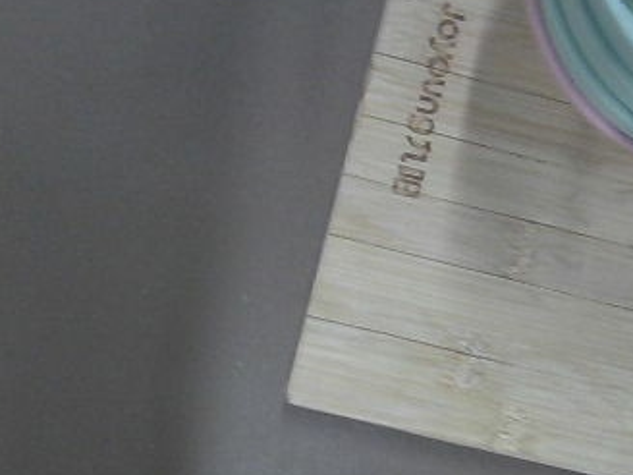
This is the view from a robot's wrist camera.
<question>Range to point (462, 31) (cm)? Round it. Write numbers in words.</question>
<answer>Thirty-two centimetres.</answer>
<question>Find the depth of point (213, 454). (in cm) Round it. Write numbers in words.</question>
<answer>Thirty-four centimetres.</answer>
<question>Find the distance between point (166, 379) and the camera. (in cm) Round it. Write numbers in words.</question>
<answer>Thirty-four centimetres.</answer>
